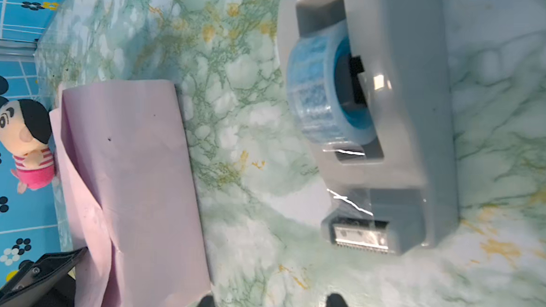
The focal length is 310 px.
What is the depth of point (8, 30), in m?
0.693
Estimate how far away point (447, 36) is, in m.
0.135
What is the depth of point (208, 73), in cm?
25.5
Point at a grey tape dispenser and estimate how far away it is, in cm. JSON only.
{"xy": [361, 18], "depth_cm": 10.9}
